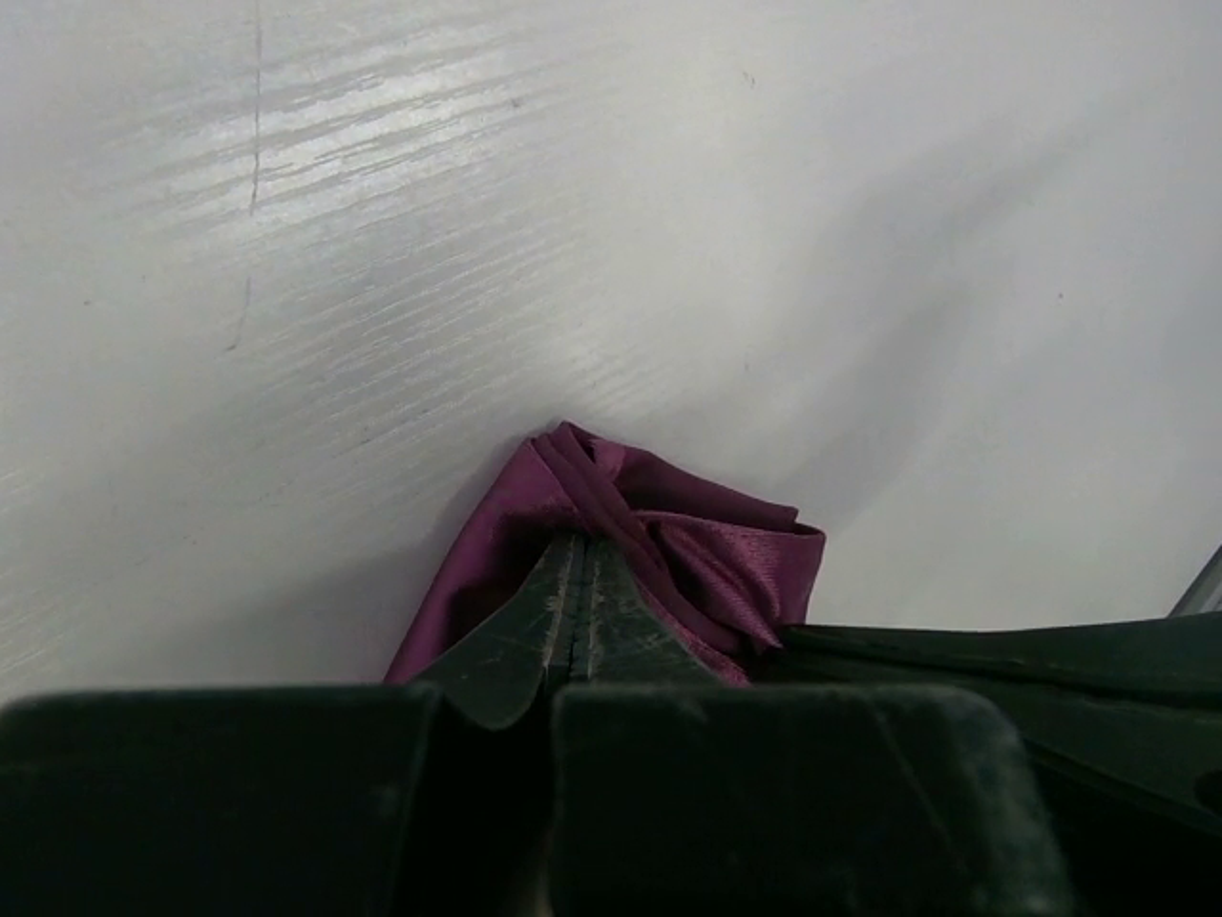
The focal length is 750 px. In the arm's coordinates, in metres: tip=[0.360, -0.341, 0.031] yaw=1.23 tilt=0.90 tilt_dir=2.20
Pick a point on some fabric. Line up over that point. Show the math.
Fabric: at (722, 562)
Going straight down, the gripper lands at: (545, 532)
Error right in the picture ≈ 0.025 m
Error up in the picture ≈ -0.004 m
Picture right, in the arm's axes = (cos(yaw), sin(yaw)) = (cos(1.23), sin(1.23)) = (0.334, 0.942)
Picture up, in the arm's axes = (-sin(yaw), cos(yaw)) = (-0.942, 0.334)
Move = error right × picture right + error up × picture up = 0.025 × (0.334, 0.942) + (-0.004) × (-0.942, 0.334) = (0.012, 0.022) m
Goal = tip + move = (0.360, -0.341) + (0.012, 0.022) = (0.372, -0.319) m
Distance to move = √(0.012² + 0.022²) = 0.025 m
Lined up before moving (within 0.02 m)? 0.025 ≥ 0.02, so no
